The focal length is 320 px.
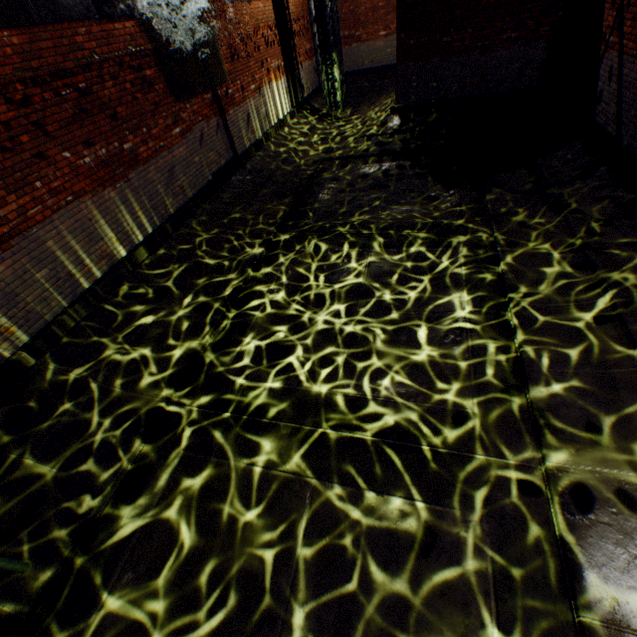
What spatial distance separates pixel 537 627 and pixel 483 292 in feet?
14.2

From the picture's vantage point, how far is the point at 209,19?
8.84 m

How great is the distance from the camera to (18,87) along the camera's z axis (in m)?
4.83

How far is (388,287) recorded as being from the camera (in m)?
6.33

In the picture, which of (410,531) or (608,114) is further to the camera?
(608,114)

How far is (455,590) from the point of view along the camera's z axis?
300 centimetres

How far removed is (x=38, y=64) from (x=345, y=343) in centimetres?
666

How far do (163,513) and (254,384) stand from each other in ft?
6.40

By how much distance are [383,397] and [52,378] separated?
5.12 m

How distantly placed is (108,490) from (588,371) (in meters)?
6.24

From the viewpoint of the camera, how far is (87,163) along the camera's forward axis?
588 centimetres

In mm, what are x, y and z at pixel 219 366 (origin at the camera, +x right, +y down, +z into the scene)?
(-1664, 811, 5352)

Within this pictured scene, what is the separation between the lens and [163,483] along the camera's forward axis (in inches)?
162

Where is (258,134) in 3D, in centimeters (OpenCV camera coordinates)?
(-222, -678, 1177)

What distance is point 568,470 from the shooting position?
3.33m

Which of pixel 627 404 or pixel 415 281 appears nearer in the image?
pixel 627 404

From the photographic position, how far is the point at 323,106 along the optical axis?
16.2m

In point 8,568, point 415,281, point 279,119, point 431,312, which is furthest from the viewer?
point 279,119

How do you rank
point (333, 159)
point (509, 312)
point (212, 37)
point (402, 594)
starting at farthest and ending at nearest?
point (333, 159) > point (212, 37) > point (509, 312) > point (402, 594)

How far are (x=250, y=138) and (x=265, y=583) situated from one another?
12.2m

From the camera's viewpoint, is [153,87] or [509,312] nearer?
[509,312]

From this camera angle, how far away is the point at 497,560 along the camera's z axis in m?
3.04

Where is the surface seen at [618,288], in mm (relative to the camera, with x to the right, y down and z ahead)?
(4332, -438, 4598)
